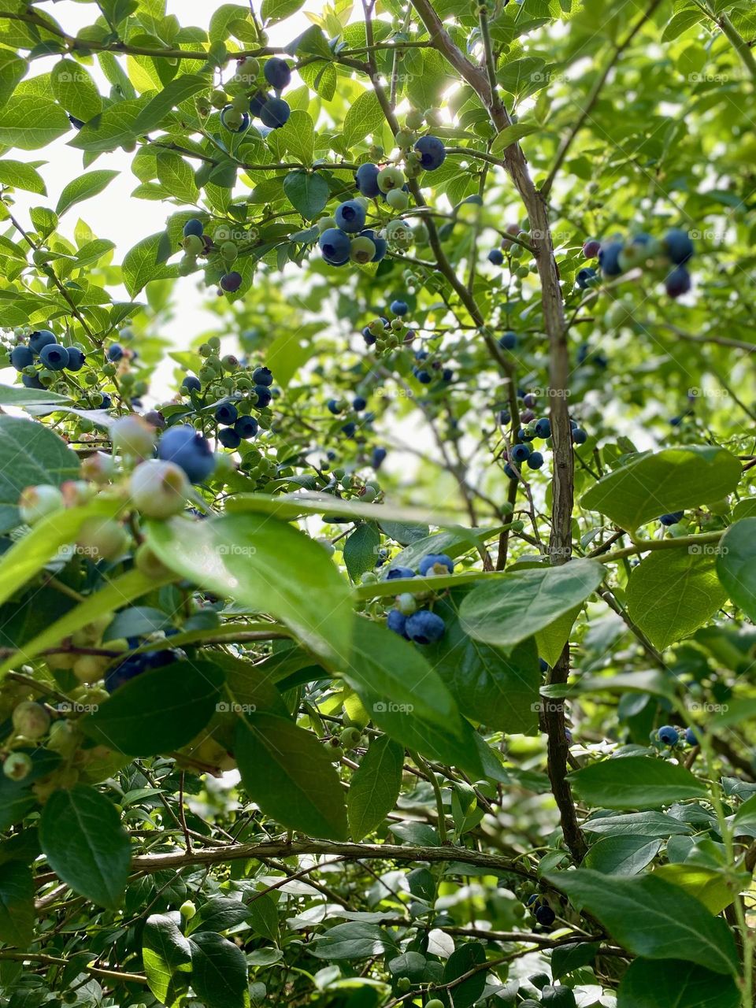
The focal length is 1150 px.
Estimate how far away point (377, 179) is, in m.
0.433
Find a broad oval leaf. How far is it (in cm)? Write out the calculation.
Pixel: (663, 484)
Opposite edges: (583, 506), (738, 464)
Apparent size = sqrt((738 - 583)^2 + (506 - 464)^2) = 161 px
Real size ≈ 4.5 cm
Distance = focal length * real size / apparent size = 1150 * 4.5 / 161 = 32.1 cm
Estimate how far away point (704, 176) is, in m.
0.279
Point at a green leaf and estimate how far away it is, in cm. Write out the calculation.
Pixel: (263, 572)
Opposite edges: (148, 522), (350, 619)
Apparent size = sqrt((350 - 148)^2 + (619 - 522)^2) = 224 px
Real size ≈ 4.6 cm
Distance = focal length * real size / apparent size = 1150 * 4.6 / 224 = 23.6 cm
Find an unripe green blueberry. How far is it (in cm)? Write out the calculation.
Pixel: (158, 488)
Opposite edges: (134, 470), (183, 507)
Apparent size = sqrt((183 - 134)^2 + (507 - 470)^2) = 61 px
Real size ≈ 1.3 cm
Distance = focal length * real size / apparent size = 1150 * 1.3 / 61 = 24.5 cm
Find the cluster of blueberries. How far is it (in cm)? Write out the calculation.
Pixel: (353, 212)
Opposite edges: (327, 262), (436, 137)
Apparent size = sqrt((436 - 327)^2 + (262 - 137)^2) = 166 px
Real size ≈ 6.3 cm
Distance = focal length * real size / apparent size = 1150 * 6.3 / 166 = 43.6 cm
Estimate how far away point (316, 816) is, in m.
0.313
